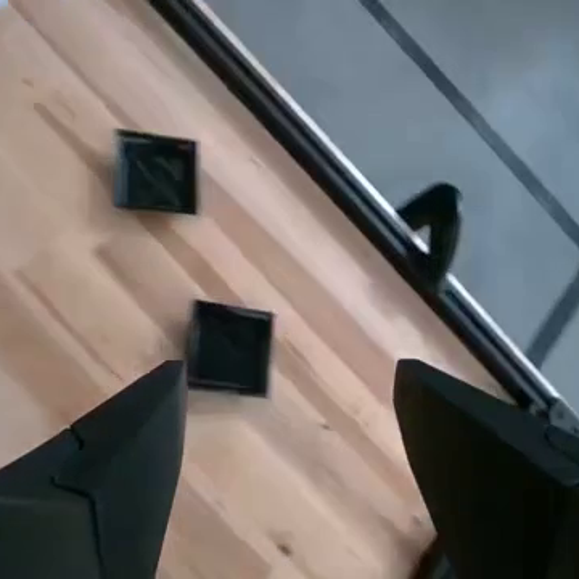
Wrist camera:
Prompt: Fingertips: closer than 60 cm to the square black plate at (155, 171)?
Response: Yes.

